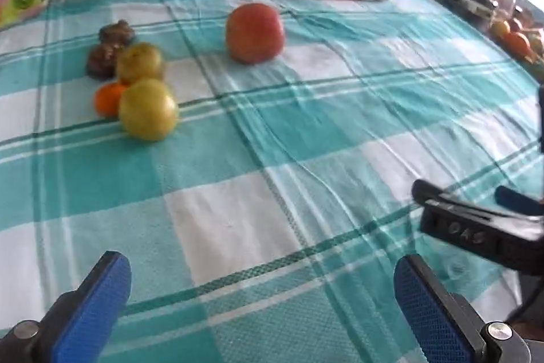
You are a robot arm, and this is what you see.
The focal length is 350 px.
Would a robot be mistaken if it reported that the large red-orange fruit @ column 253, row 26 appears left of the small orange @ column 107, row 98 in the camera image?

yes

If the photo were rotated 90 degrees clockwise, which would be further right: the large red-orange fruit @ column 253, row 26 or the small orange @ column 107, row 98?

the large red-orange fruit

If a sideways scanning beam hits the small orange @ column 107, row 98 after the large red-orange fruit @ column 253, row 26, is it travelling toward the right or left?

left

